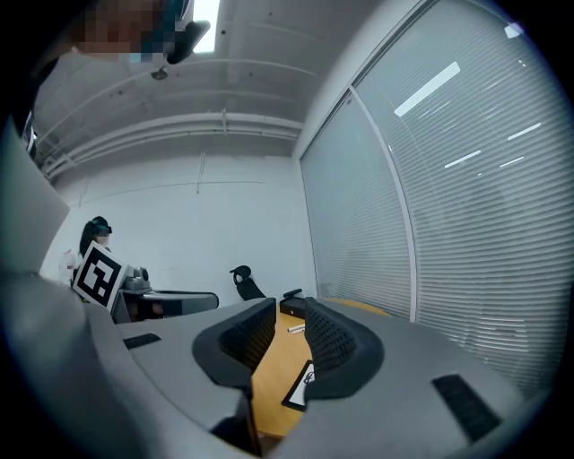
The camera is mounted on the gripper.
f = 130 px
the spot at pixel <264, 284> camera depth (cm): 165.8
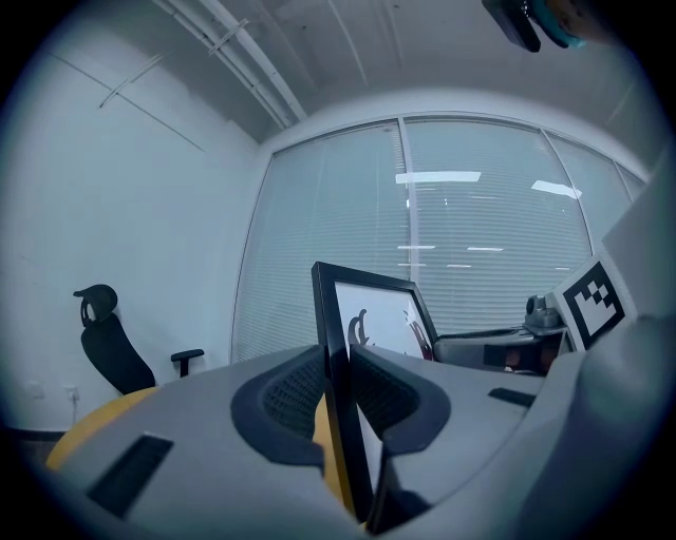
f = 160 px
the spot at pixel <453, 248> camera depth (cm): 63.2
